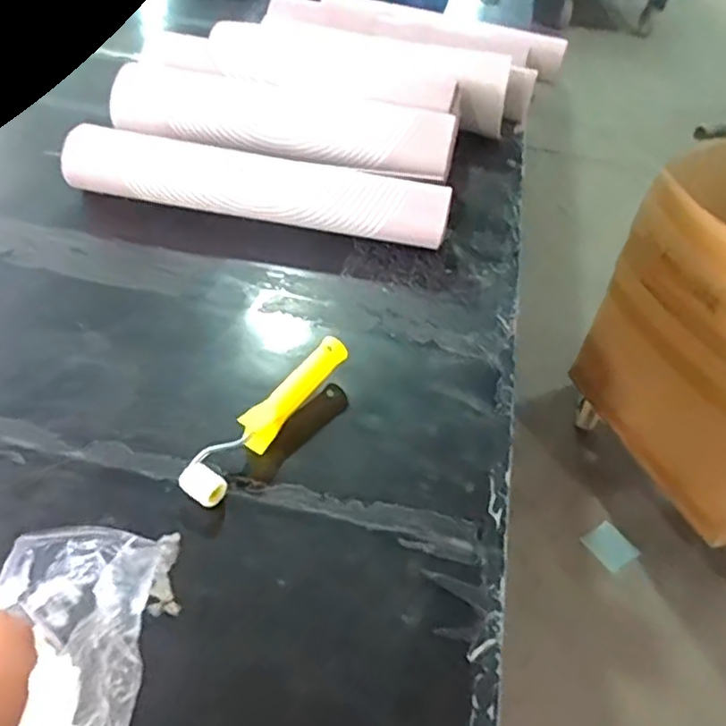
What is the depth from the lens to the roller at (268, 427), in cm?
60.2
